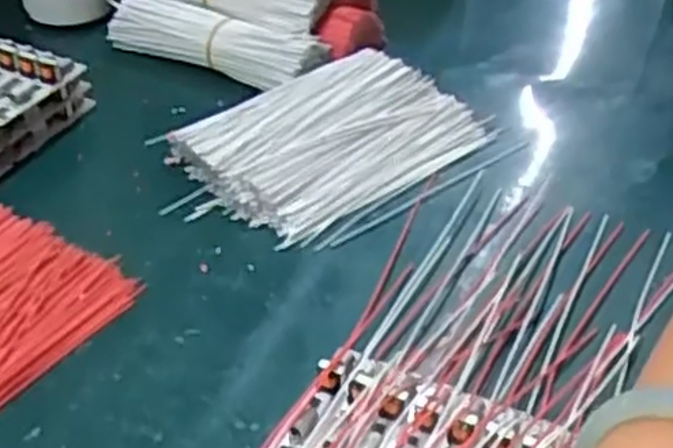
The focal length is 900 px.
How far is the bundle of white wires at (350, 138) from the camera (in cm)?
49.8
